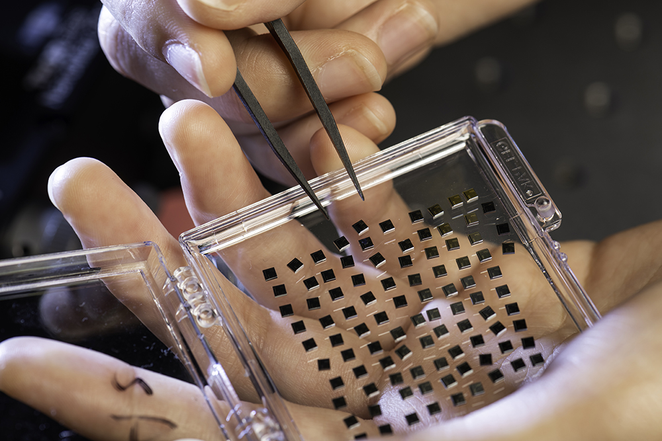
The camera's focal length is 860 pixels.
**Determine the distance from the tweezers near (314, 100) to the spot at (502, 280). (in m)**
about 0.062m

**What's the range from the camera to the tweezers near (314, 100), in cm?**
about 20.1cm

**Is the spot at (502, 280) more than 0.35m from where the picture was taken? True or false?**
false

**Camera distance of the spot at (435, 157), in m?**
about 0.217m

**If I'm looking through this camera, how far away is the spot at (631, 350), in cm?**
about 16.8cm

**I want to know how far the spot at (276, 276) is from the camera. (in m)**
about 0.205m

